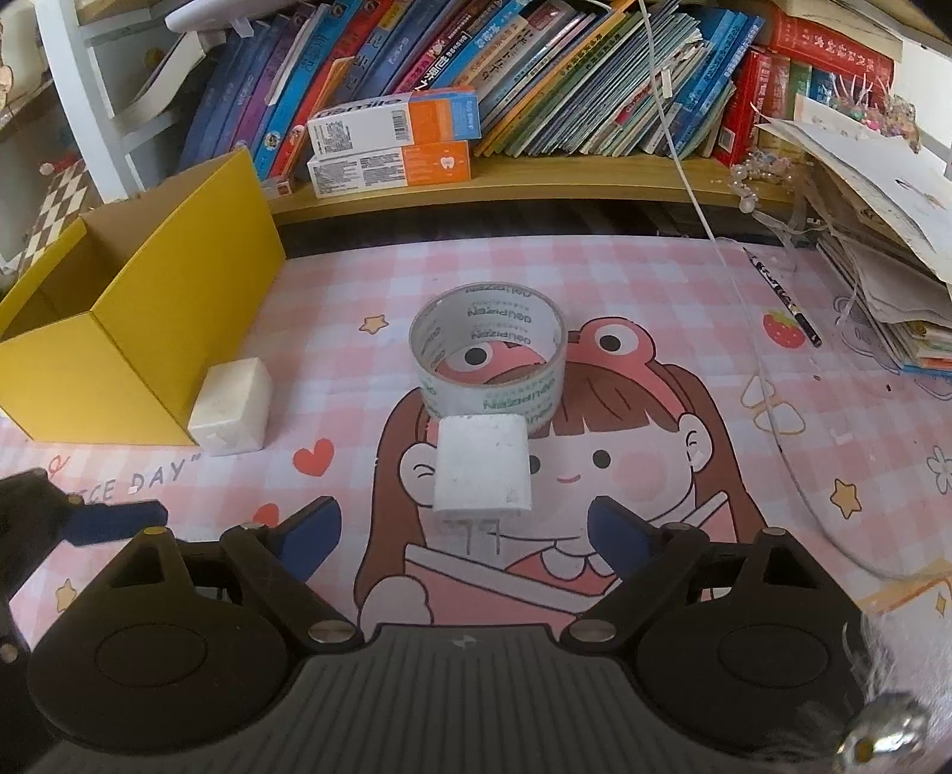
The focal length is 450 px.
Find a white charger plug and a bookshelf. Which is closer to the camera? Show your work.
White charger plug: pixel (482, 465), depth ≈ 19.8 cm
Bookshelf: pixel (476, 178), depth ≈ 36.5 cm
Compare the depths: 19.8 < 36.5
Closer to the camera: white charger plug
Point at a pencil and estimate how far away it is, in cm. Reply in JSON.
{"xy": [781, 295], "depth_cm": 28.6}
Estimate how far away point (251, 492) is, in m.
0.229
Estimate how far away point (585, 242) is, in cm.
35.2
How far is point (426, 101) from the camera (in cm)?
30.5
